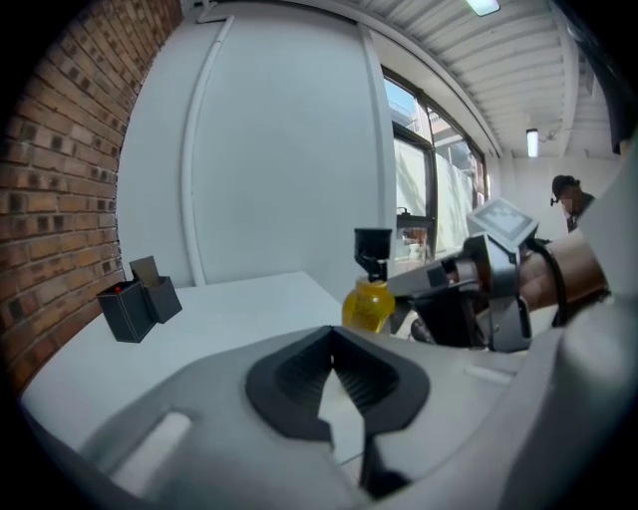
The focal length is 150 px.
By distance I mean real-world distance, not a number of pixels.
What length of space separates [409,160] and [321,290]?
1431 mm

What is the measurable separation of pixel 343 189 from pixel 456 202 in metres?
1.95

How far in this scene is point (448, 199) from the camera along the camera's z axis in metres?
1.47

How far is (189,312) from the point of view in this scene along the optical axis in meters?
0.30

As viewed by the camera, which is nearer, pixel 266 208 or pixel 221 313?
pixel 221 313

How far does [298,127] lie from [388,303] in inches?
28.28

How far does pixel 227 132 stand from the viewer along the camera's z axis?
0.43 meters

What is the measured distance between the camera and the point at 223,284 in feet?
1.62

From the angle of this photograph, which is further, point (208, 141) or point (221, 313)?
point (208, 141)

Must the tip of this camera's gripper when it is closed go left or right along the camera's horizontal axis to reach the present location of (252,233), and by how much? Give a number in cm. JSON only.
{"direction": "left", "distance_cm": 28.2}

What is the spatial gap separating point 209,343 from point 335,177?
0.70 metres

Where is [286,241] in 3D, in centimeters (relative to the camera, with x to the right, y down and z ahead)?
(-15.2, -4.3, 59.5)

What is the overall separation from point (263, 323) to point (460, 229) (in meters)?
2.58

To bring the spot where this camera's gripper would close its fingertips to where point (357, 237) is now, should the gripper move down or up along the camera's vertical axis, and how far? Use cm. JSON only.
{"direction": "up", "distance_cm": 6.5}

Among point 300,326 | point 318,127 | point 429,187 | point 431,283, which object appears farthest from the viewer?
point 429,187

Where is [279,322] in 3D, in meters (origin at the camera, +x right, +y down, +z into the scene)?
(-0.099, 0.156, 0.307)

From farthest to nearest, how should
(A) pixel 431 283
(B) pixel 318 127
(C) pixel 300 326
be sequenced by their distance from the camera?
(B) pixel 318 127 → (C) pixel 300 326 → (A) pixel 431 283

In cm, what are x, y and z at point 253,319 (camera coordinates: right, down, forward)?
(-16.4, 15.6, 31.2)

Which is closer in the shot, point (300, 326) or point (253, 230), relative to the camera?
point (300, 326)

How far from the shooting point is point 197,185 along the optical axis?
430 mm

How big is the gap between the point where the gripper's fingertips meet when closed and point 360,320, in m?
0.03

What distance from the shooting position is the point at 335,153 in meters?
0.60

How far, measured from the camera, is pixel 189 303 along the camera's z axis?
0.35m

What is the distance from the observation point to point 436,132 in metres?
1.24

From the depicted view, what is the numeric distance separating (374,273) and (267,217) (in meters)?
0.53

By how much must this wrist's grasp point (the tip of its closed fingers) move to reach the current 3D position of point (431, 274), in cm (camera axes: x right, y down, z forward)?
(10.3, -3.0, 2.5)

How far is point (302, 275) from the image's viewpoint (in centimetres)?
58.8
